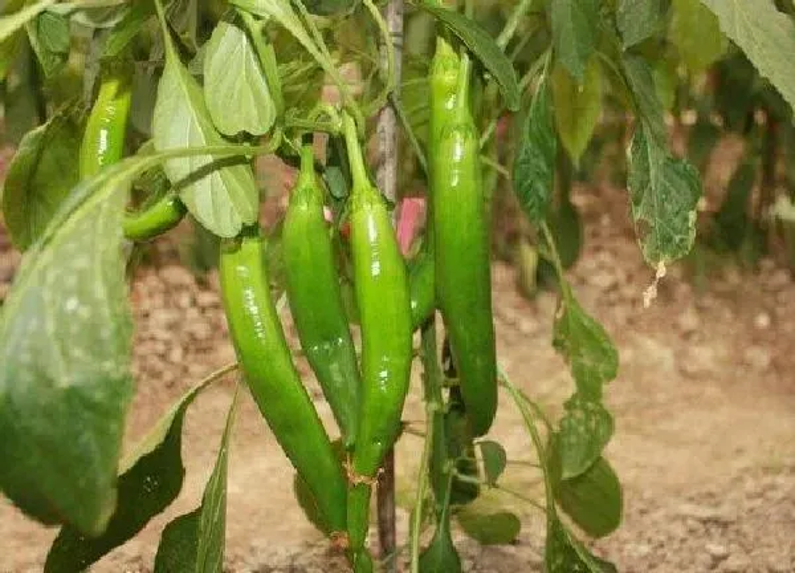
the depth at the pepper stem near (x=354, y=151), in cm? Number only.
96.0

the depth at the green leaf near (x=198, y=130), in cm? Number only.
92.8

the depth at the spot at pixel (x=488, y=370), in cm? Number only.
106.7

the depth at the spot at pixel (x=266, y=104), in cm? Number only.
93.0

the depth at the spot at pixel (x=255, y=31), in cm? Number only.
92.8

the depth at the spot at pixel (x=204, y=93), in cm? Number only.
94.1

